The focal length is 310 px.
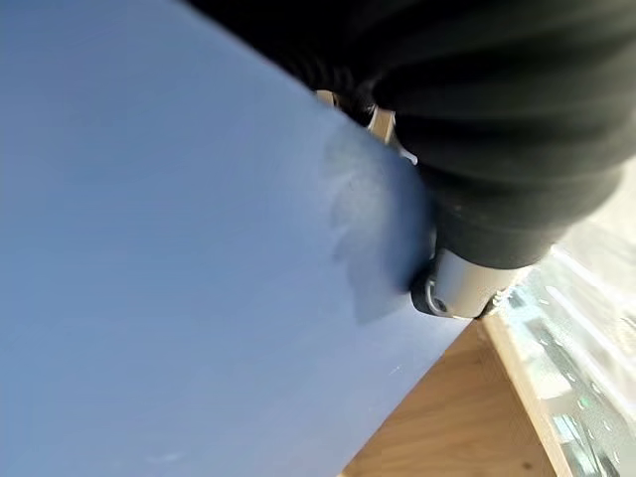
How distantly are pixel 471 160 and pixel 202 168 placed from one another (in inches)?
2.03

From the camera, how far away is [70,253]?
2.02 inches

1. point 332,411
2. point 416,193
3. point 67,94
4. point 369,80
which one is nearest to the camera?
point 67,94

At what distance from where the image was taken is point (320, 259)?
83 millimetres

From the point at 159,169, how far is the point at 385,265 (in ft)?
0.225

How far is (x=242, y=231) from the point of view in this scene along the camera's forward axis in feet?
0.214

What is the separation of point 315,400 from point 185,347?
0.198 feet

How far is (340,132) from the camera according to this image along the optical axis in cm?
6.5

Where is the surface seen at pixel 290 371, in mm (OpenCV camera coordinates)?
(-11, 37, 100)

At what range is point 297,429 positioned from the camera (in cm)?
12.0

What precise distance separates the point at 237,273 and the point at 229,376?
3.5 centimetres

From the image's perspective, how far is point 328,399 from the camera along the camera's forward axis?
0.120m

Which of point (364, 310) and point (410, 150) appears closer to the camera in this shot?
point (410, 150)

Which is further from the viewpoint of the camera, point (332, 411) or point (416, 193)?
point (332, 411)

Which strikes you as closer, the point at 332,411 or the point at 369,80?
the point at 369,80

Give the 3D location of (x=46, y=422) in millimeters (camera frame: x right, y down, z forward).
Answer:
(-59, 36, 66)

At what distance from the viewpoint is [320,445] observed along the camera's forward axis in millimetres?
137

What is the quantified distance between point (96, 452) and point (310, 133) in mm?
90

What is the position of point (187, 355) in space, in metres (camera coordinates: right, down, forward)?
(-0.033, 0.024, 0.075)

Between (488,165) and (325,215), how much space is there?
0.036 meters

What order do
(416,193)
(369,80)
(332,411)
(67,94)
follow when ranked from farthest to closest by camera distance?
(332,411) → (416,193) → (369,80) → (67,94)

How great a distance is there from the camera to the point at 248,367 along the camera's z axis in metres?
0.089

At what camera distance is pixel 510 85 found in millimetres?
51
